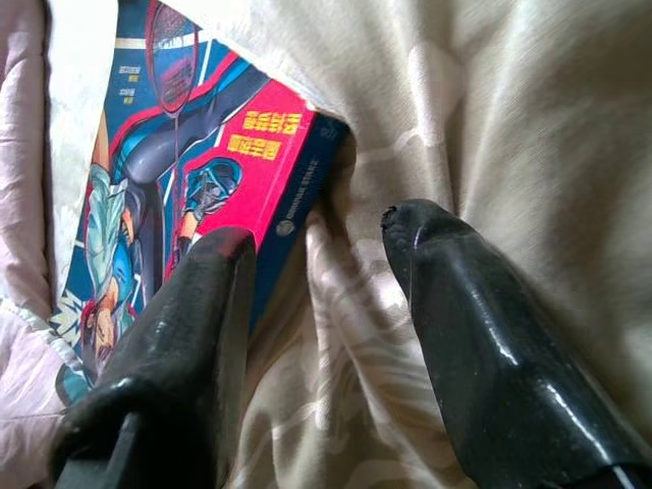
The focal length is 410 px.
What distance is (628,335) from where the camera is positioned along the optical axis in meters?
0.07

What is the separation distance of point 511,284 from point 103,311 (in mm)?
226

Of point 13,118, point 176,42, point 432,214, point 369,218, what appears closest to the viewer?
point 432,214

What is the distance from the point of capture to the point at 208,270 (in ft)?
0.23

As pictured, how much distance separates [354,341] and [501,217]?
5.5cm

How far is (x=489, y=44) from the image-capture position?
0.08 metres

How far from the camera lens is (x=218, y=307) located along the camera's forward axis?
0.06m

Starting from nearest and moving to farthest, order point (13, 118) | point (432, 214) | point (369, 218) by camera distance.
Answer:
point (432, 214), point (369, 218), point (13, 118)

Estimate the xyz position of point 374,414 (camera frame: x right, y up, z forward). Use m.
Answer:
(0.014, -0.045, 0.106)

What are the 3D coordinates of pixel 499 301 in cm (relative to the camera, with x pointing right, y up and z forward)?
(2.9, -1.0, 6.7)

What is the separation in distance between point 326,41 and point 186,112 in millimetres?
83

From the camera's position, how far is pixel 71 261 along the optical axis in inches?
10.68

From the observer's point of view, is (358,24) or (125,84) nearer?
(358,24)

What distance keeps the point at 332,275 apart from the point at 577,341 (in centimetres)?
6.2

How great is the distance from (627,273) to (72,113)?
1.190 feet

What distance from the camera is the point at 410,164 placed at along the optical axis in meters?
0.10

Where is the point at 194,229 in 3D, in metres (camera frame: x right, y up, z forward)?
(-0.048, 0.004, 0.152)

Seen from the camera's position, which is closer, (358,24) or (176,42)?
(358,24)

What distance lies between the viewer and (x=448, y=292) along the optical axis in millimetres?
73

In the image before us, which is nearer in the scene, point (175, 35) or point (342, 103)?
point (342, 103)

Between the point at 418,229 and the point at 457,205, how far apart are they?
1.0 cm

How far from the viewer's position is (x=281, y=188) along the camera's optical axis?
11.8cm

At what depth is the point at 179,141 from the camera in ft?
0.55
